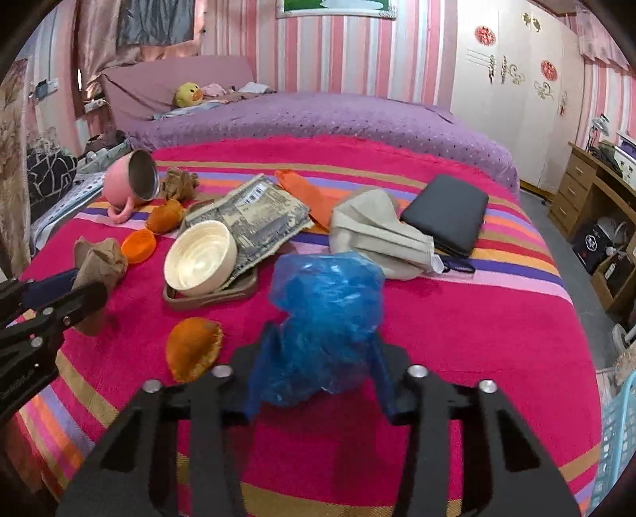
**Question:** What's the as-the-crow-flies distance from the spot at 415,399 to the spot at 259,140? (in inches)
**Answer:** 16.9

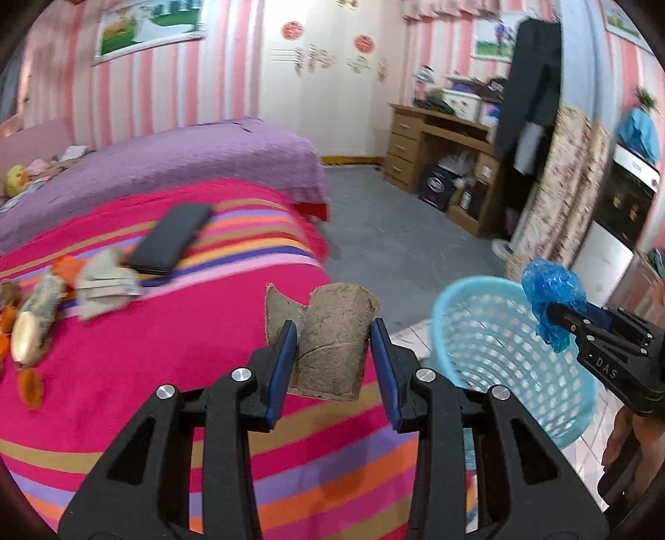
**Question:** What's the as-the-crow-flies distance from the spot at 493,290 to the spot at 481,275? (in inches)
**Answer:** 40.7

